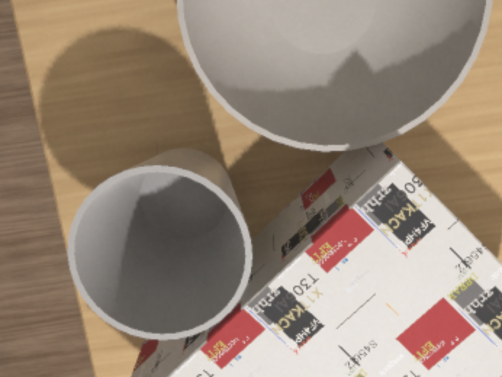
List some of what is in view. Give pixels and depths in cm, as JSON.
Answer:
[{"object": "box", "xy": [352, 331], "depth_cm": 30.3}, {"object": "cup", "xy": [161, 247], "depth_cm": 36.2}]

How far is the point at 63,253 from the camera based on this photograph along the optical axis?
1079 millimetres

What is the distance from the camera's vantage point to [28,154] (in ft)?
3.388

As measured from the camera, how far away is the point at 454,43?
1.022ft

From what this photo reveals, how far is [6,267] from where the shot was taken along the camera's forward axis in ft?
3.567

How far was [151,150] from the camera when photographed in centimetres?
36.6

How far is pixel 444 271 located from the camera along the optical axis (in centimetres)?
29.5

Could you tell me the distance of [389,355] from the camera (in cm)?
30.7

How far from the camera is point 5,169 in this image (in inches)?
40.94
